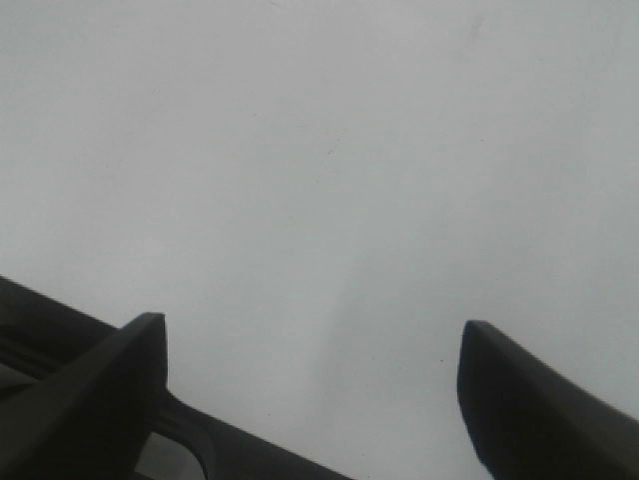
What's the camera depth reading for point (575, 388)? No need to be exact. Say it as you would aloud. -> Ninety-two millimetres.
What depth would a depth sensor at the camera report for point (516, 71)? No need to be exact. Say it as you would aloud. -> Three hundred seventy-five millimetres.
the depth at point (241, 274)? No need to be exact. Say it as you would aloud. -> Three hundred thirty-one millimetres.
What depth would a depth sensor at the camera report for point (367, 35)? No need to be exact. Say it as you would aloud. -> Three hundred seventy-one millimetres.
